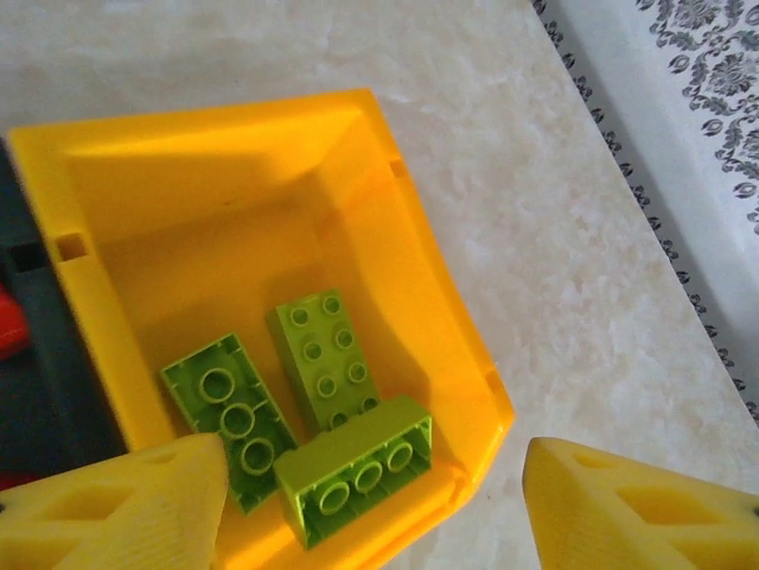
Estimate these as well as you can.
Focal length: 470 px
Vertical direction of the yellow container at pixel (403, 267) from the lime legos in the frame: up
Compared with the yellow container at pixel (403, 267), the jaws are further to the left in the image.
The gripper backs away from the lime legos by moving to the right.
